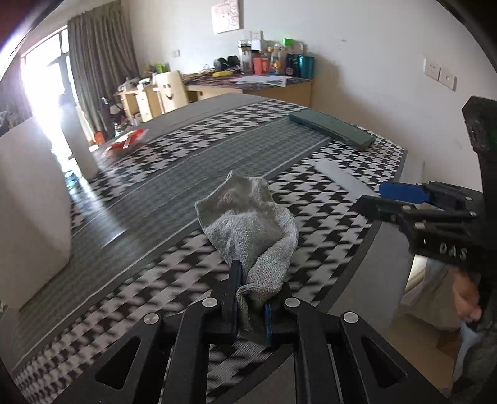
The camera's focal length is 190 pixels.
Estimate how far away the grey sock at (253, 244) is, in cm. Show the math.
Physical size ≈ 6.4 cm
Edges: (222, 258), (296, 226)
Size in the image = √((296 - 222)² + (258 - 226)²) = 81 px
Distance = focal length × physical size / size in the image = 190 × 6.4 / 81 = 15.0 cm
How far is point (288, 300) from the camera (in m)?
0.081
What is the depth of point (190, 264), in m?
0.145
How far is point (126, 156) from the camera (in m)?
0.282
